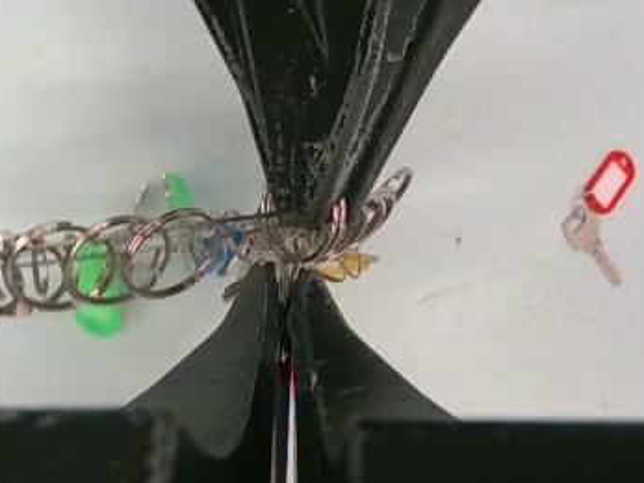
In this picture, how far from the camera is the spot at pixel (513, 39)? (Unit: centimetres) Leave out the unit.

43.5

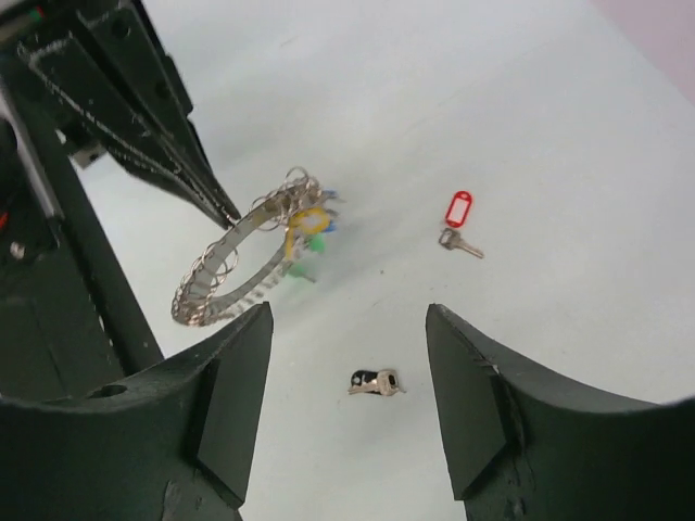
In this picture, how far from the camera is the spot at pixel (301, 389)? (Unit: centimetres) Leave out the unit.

44.1

